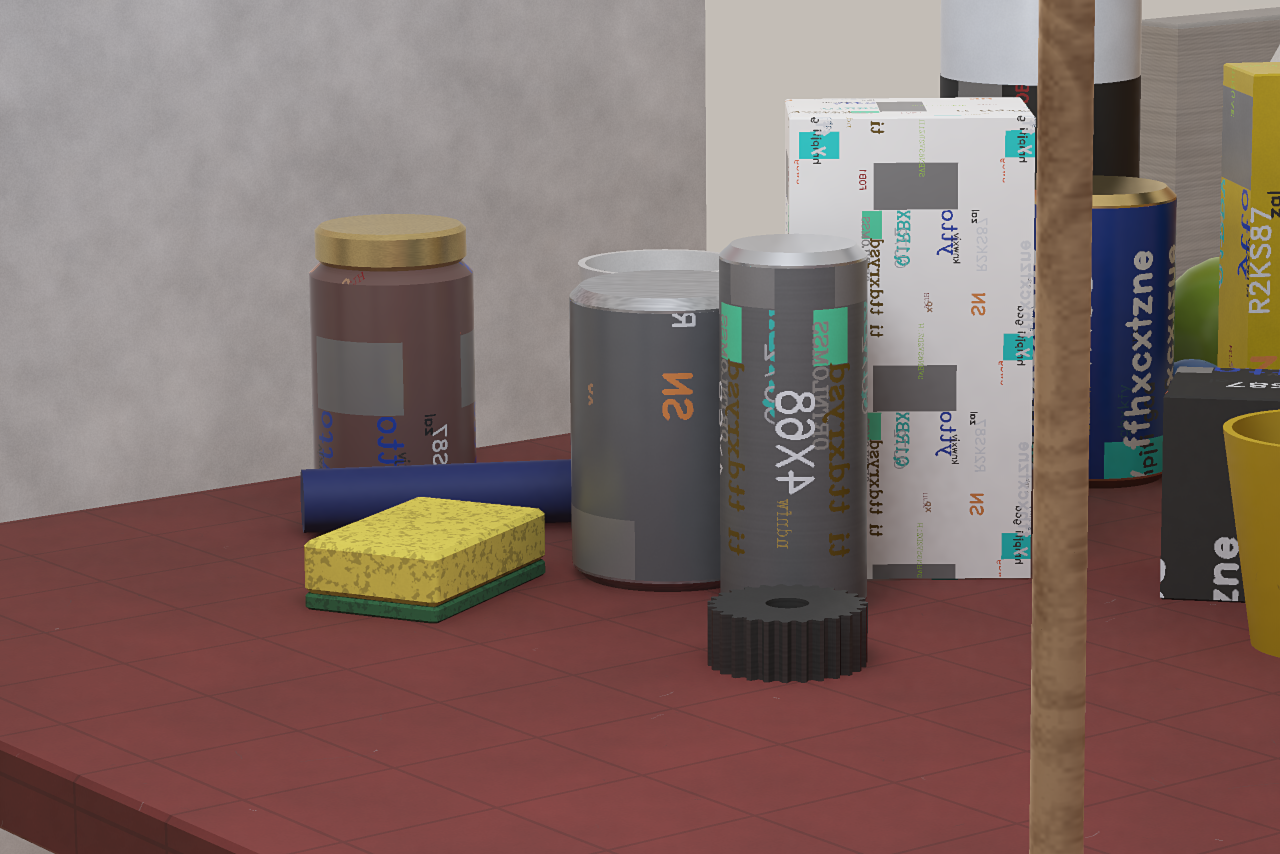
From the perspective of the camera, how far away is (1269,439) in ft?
4.664

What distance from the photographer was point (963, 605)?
1.467 m

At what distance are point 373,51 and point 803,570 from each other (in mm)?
682

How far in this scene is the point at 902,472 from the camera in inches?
58.94

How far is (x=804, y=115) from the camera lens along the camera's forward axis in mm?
1477

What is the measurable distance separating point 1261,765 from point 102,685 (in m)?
0.392

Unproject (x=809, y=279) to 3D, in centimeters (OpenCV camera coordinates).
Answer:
(5.9, -5.2, 141.5)

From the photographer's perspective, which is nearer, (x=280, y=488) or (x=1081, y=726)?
(x=1081, y=726)

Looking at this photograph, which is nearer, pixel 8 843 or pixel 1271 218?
pixel 1271 218

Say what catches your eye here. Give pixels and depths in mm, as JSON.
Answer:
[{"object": "jar", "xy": [392, 342], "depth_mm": 1635}, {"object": "can", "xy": [646, 430], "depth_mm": 1476}]

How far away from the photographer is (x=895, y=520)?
1.501 metres

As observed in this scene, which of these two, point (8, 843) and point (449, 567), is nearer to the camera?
point (449, 567)

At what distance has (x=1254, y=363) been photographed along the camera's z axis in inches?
61.01

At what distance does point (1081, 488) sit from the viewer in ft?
3.109

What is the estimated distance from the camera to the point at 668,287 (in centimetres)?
149.3

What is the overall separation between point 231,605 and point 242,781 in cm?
23.0

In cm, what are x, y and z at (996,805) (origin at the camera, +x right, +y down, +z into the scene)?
(10.8, 11.5, 122.0)
